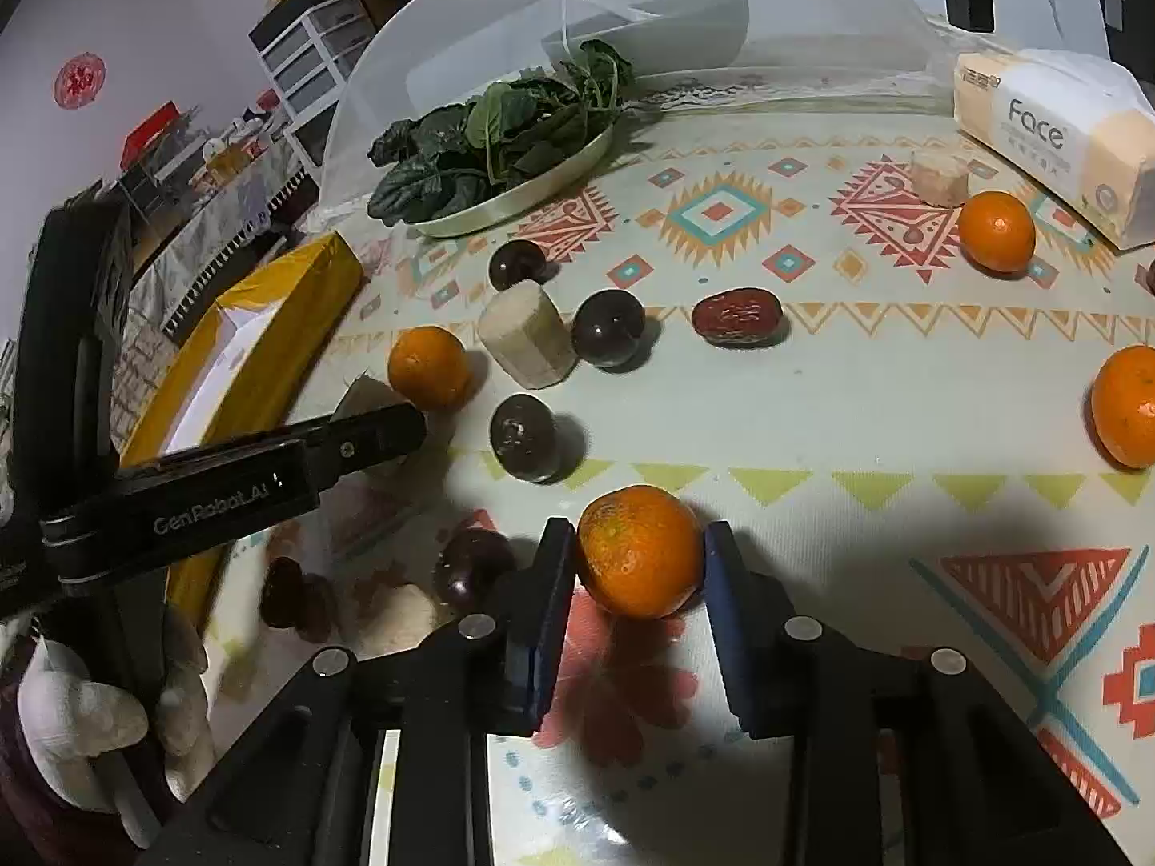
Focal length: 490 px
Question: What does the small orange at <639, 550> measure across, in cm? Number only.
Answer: 3

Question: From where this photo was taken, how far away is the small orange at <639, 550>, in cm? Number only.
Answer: 10

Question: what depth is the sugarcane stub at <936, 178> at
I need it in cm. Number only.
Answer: 18

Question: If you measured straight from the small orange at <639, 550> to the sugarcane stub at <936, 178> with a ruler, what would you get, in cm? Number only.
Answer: 21

